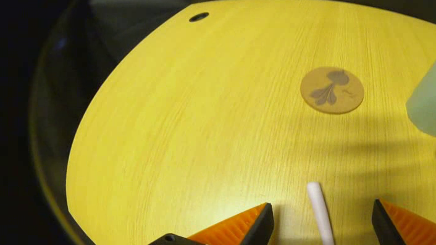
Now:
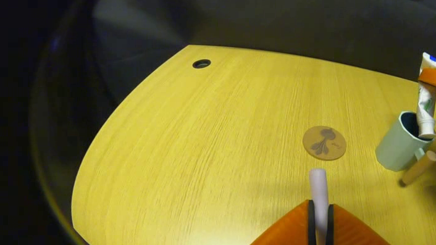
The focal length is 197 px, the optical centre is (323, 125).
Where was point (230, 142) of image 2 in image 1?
[206, 93]
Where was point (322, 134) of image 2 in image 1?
[330, 77]
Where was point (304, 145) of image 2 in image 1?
[301, 91]
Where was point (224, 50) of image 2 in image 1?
[226, 1]
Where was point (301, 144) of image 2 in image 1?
[297, 90]
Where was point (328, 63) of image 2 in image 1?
[347, 6]
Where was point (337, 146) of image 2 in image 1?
[350, 94]
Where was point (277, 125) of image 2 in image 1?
[270, 69]
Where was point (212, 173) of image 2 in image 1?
[178, 132]
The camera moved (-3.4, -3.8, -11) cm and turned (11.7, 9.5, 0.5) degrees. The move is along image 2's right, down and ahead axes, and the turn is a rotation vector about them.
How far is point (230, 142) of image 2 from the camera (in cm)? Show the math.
Match in image 1: (206, 93)
Lens distortion: too large to triangulate
Estimated depth ~ 32.1 cm
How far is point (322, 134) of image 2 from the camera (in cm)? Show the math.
Match in image 1: (330, 77)
Lens distortion: too large to triangulate
Estimated depth ~ 39.5 cm
